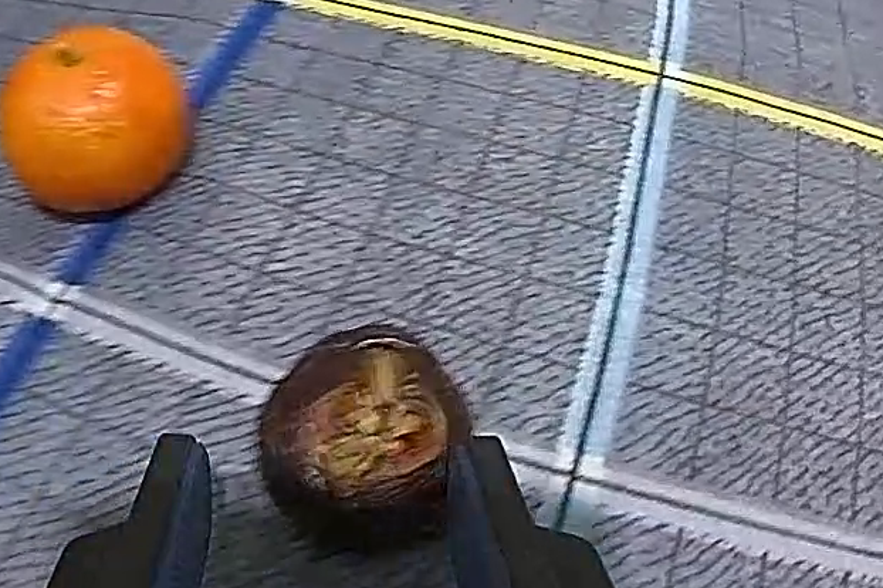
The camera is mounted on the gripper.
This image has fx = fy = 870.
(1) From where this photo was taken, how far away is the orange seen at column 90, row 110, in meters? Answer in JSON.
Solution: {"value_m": 0.166}
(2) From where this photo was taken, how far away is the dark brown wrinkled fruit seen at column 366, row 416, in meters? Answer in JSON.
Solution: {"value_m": 0.127}
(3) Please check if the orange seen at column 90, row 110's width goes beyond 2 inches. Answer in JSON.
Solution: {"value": false}
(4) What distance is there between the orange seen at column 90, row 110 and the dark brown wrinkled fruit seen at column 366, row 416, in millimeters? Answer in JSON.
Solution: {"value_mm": 83}
